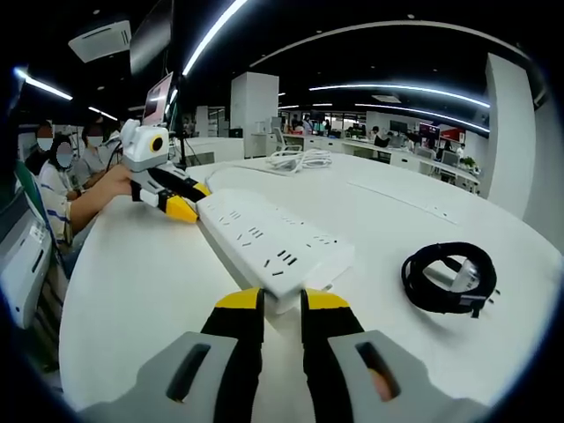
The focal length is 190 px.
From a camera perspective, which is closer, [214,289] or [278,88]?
[214,289]

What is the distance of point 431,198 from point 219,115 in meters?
6.403

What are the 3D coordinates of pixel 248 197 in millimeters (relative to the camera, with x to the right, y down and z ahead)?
(-44, -18, 246)

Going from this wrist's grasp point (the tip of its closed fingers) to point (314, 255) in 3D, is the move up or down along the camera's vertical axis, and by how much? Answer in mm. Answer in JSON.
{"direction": "up", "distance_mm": 21}

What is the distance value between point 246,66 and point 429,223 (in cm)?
563.1

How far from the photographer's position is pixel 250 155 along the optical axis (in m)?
5.021

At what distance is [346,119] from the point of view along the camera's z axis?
534.9 centimetres

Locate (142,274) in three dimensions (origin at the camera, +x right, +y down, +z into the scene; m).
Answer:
(-0.144, 0.066, 0.144)

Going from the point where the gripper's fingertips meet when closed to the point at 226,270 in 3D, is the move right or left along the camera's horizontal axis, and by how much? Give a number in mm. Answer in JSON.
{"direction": "left", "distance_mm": 64}

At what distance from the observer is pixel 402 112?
4.371 m

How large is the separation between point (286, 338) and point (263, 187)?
328 mm

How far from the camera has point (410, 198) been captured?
0.371 m

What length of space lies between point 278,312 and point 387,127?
6436 millimetres

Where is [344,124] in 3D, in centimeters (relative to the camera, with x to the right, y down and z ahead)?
(202.5, -280.0, 534.1)

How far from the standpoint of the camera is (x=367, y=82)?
12.560 ft

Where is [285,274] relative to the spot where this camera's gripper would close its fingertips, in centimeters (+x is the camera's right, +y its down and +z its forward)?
(-0.9, -1.0, 0.1)

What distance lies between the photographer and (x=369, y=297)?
0.137 meters

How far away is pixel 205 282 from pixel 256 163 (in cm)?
53.8

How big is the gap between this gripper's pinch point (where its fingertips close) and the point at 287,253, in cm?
2.9

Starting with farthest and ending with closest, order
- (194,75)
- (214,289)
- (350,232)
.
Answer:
(194,75)
(350,232)
(214,289)

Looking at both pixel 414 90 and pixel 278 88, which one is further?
pixel 278 88

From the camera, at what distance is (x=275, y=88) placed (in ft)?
15.793

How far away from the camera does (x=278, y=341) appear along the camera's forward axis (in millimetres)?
104

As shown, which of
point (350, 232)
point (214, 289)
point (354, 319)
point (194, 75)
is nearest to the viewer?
point (354, 319)

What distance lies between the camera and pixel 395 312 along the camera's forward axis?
0.384ft

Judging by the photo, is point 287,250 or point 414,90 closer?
point 287,250

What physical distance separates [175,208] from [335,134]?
15.503 feet
